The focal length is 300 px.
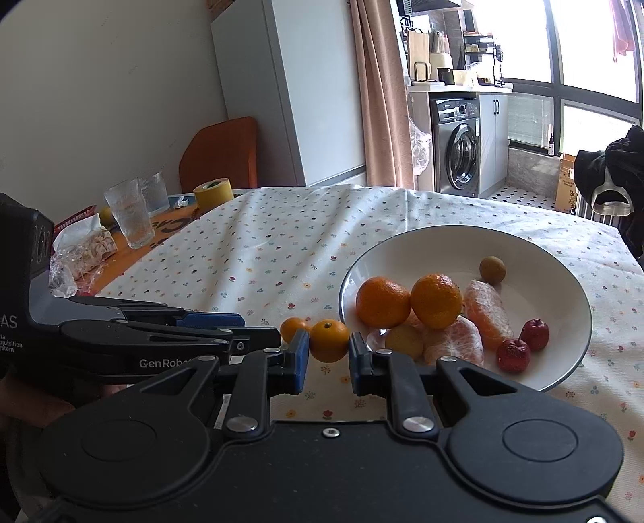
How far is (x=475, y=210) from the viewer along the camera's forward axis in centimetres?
41.5

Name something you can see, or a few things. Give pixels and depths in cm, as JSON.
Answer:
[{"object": "white bowl", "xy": [564, 281], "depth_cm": 20.4}, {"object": "yellow tape roll", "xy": [213, 191], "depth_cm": 56.2}]

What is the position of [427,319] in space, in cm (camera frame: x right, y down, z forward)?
(6.6, 3.6, 19.6)

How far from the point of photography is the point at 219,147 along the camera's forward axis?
114.9 cm

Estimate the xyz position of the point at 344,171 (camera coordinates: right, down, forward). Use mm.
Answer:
(55, -387, 1191)

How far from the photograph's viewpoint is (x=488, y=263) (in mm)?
256

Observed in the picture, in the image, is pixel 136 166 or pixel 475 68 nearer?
pixel 136 166

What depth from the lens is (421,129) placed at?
147.4 cm

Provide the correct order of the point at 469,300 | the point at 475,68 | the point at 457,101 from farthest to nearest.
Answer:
1. the point at 475,68
2. the point at 457,101
3. the point at 469,300

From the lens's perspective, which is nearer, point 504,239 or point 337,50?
point 504,239

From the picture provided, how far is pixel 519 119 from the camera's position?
6.824ft

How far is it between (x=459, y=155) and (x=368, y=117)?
0.849 m

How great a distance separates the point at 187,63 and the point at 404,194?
1274 mm

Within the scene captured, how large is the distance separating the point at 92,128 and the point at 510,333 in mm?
1491

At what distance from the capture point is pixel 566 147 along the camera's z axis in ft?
6.046

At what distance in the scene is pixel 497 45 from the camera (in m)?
1.748

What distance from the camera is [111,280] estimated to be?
0.400m

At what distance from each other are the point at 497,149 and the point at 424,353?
2484mm
